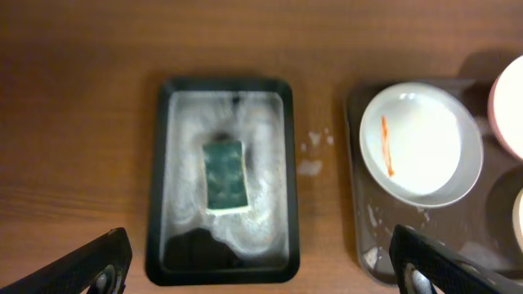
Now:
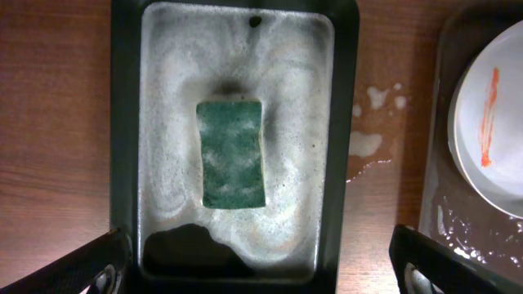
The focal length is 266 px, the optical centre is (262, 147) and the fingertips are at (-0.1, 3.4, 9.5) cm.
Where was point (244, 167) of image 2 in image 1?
[232, 180]
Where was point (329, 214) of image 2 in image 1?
[291, 213]
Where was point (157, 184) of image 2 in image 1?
[175, 201]
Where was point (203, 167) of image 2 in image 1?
[207, 184]
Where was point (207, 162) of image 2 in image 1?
[209, 179]
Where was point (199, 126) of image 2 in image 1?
[205, 157]
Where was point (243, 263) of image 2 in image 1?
[235, 256]
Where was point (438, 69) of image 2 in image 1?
[346, 118]
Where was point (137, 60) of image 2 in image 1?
[166, 124]
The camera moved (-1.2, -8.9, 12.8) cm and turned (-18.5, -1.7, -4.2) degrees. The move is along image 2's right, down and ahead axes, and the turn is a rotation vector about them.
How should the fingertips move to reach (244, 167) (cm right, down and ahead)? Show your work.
In image 1: (232, 180)
Lens distortion: small
Corrected for the turn = (232, 180) rotated by (18.5, 1.7, 4.2) degrees = (241, 91)
Shift in y = 91 − 167 = -76 px
Pixels from centre = 91 − 147 = -56 px
Depth = (focal length × move down − pixels from centre × move ahead) ÷ shift = (266 × (-8.9) − (-56) × 12.8) ÷ (-76) = (-2367.4 − (-716.8)) ÷ (-76) = -1650.6 ÷ (-76) = 21.7 cm
Right of the camera = (x − centre x) × depth ÷ focal length = (244 − 262) × 21.7 ÷ 266 = -1.5 cm
Down from the camera = (y − centre y) × depth ÷ focal length = (167 − 147) × 21.7 ÷ 266 = 1.6 cm
Offset = (right, down, depth) − fingertips = (-1.5, 1.6, 21.7) − (-0.1, 3.4, 9.5) = (-1.4, -1.8, 12.2) cm
If I closed now, would that point be between the fingertips? no
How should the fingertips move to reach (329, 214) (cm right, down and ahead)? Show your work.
In image 1: (291, 213)
Lens distortion: small
Corrected for the turn = (291, 213) rotated by (18.5, 1.7, 4.2) degrees = (296, 128)
Shift in y = 128 − 214 = -86 px
Pixels from centre = 128 − 147 = -19 px
Depth = (focal length × move down − pixels from centre × move ahead) ÷ shift = (266 × (-8.9) − (-19) × 12.8) ÷ (-86) = (-2367.4 − (-243.2)) ÷ (-86) = -2124.2 ÷ (-86) = 24.7 cm
Right of the camera = (x − centre x) × depth ÷ focal length = (329 − 262) × 24.7 ÷ 266 = 6.2 cm
Down from the camera = (y − centre y) × depth ÷ focal length = (214 − 147) × 24.7 ÷ 266 = 6.2 cm
Offset = (right, down, depth) − fingertips = (6.2, 6.2, 24.7) − (-0.1, 3.4, 9.5) = (6.3, 2.8, 15.2) cm
If I closed now, would that point be between the fingertips? no
